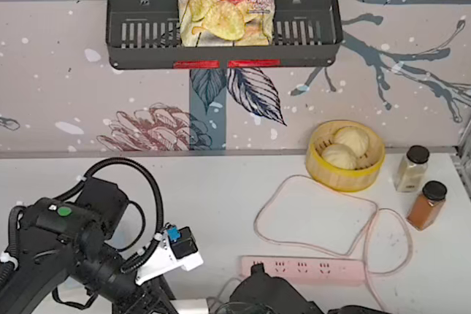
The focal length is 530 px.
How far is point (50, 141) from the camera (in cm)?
125.5
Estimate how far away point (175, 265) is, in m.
0.686
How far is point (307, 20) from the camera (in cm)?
96.2
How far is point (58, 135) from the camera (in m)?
1.247
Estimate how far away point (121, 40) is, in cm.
94.6
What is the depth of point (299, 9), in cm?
94.4
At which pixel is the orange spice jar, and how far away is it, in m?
(423, 212), 1.060 m
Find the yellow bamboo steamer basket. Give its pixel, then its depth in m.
(345, 156), 1.128 m
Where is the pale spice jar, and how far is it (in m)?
(409, 177), 1.118 m
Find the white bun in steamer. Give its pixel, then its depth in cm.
(349, 144), 117.3 cm
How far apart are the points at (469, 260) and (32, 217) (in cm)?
87.3
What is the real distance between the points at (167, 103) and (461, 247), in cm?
68.7
